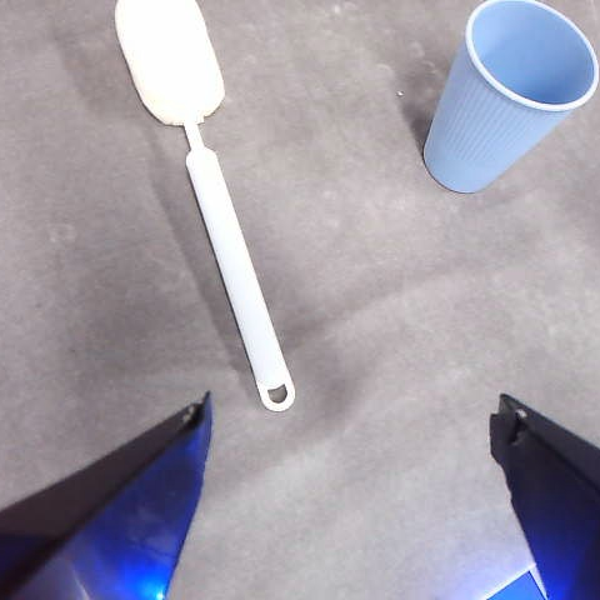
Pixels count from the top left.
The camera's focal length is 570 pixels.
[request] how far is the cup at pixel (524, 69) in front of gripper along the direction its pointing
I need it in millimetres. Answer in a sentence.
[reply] Along the gripper's pointing direction, the cup at pixel (524, 69) lies ahead of the fingertips by 276 mm.
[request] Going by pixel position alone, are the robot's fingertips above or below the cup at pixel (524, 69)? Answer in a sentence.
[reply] In the photo, the robot's fingertips are below the cup at pixel (524, 69).
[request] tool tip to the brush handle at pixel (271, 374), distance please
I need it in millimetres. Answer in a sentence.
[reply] Measured from the fingertips, the brush handle at pixel (271, 374) is 193 mm away.
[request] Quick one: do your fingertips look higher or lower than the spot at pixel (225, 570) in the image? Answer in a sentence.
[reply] The fingertips are higher in the image.
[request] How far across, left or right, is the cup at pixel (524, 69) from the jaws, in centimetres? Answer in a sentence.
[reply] The arm's lateral step to align the jaws with the cup at pixel (524, 69) is 10.8 cm to the right.
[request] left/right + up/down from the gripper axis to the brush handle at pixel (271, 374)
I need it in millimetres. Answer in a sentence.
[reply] The sideways and vertical offset from the gripper's axis to the brush handle at pixel (271, 374) is 47 mm to the left and 79 mm down.
